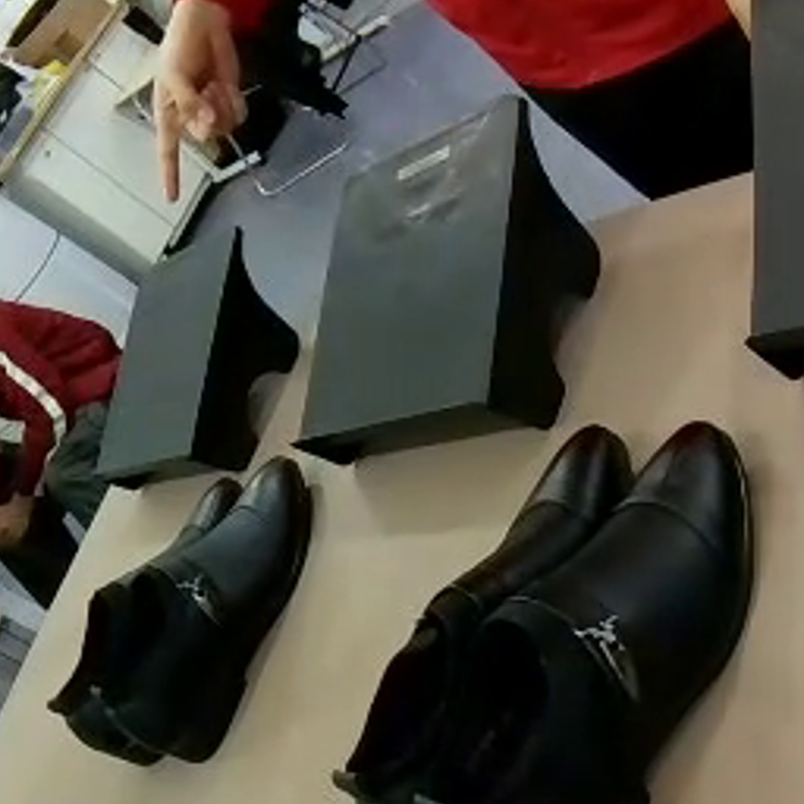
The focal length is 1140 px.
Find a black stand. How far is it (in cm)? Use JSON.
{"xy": [208, 337], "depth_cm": 106.4}
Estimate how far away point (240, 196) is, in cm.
458.8
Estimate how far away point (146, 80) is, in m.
4.47
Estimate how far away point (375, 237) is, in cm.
86.2
